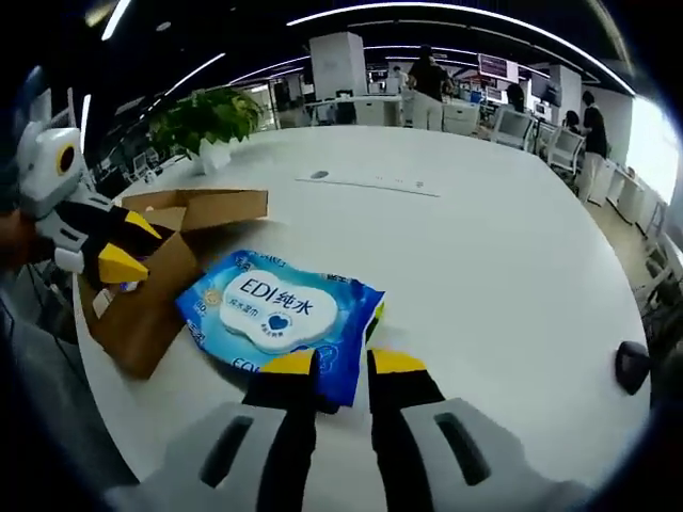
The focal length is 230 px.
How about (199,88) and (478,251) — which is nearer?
(478,251)

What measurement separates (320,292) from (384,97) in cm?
326.5

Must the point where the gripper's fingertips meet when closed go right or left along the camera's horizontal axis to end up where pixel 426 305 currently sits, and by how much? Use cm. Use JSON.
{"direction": "right", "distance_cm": 7.1}

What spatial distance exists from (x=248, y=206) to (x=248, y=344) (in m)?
0.196

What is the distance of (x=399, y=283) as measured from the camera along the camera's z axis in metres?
0.231

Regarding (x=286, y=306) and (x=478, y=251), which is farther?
(x=478, y=251)

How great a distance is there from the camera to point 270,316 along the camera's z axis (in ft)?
0.552

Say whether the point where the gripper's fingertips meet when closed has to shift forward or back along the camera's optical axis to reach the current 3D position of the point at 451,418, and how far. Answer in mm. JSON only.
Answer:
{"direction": "back", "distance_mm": 76}

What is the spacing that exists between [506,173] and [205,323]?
663 mm

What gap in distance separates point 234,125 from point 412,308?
691 millimetres

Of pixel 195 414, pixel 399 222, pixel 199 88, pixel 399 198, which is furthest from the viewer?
pixel 199 88

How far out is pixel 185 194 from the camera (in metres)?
0.389

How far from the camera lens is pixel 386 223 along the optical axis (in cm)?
31.1

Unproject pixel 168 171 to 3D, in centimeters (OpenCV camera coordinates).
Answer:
(-95.8, -44.4, 89.8)

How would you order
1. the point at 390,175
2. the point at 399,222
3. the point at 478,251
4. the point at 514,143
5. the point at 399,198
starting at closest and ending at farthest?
the point at 478,251
the point at 399,222
the point at 399,198
the point at 390,175
the point at 514,143

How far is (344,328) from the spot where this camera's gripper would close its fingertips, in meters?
0.033

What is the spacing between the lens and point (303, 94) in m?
4.739

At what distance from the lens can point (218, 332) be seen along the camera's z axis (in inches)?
6.34

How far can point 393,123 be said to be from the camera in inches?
110.37

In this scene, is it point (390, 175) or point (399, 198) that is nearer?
point (399, 198)

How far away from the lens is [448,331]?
181 millimetres

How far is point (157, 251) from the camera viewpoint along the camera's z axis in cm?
16.8

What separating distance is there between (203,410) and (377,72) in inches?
259.74

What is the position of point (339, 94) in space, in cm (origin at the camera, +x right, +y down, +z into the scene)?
(-5.2, -291.8, 341.7)

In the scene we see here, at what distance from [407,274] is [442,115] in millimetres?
2651

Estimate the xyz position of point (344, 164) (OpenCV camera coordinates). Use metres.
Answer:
(0.003, -0.206, 0.502)

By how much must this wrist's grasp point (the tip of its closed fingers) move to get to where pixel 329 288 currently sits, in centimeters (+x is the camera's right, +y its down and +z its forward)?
(-2.3, -2.4, 6.3)
